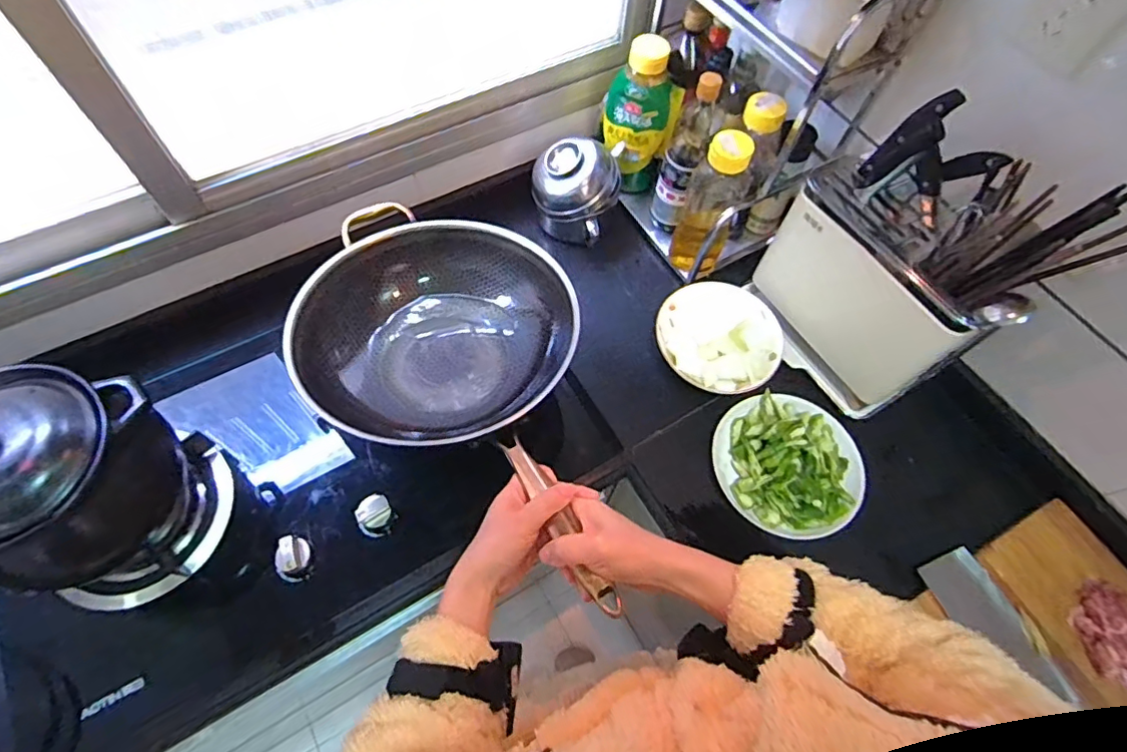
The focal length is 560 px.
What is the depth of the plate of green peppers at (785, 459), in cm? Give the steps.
Edge pixels: (712, 465), (864, 465)
Physical size ≈ 20.2 cm
Size in pixels = 864 - 712 = 152 px
Depth = focal length · physical size / size in pixels = 560 · 20.2 / 152 = 74.4 cm
